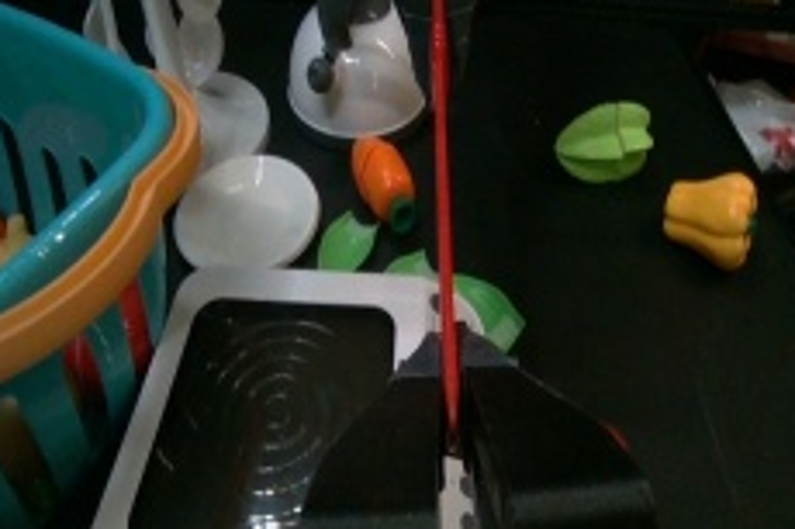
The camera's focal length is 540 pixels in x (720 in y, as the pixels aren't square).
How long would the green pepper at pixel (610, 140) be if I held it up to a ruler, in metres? 0.074 metres
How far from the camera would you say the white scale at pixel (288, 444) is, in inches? 9.6 inches
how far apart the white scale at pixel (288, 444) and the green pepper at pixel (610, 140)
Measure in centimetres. 30.2 centimetres
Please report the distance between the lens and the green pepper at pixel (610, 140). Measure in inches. 16.6 inches
